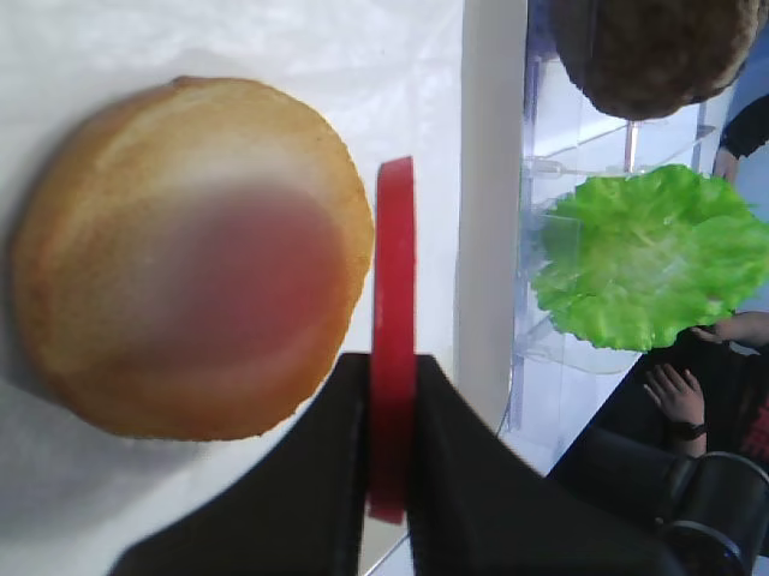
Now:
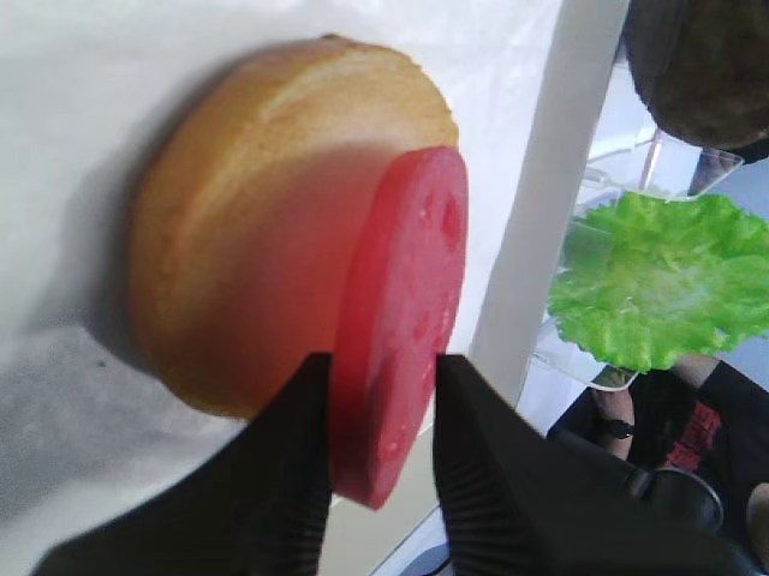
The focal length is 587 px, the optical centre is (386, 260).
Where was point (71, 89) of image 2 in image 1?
out of view
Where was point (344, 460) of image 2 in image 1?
moved
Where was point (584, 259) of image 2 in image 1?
[562, 249]
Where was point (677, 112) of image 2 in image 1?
[609, 92]
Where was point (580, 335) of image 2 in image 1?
[575, 325]
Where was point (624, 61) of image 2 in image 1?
[556, 56]
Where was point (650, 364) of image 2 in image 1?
[651, 343]
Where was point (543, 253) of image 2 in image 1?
[502, 247]
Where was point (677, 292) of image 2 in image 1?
[656, 265]
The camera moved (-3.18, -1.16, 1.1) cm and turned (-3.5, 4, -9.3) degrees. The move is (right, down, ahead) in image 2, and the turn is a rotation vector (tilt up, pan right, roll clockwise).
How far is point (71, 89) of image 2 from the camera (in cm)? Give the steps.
In image 1: out of view, so can't triangulate
Depth ≈ 9.6 cm
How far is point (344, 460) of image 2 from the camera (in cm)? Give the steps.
In image 1: it moved, so can't triangulate
Depth ≈ 10.4 cm
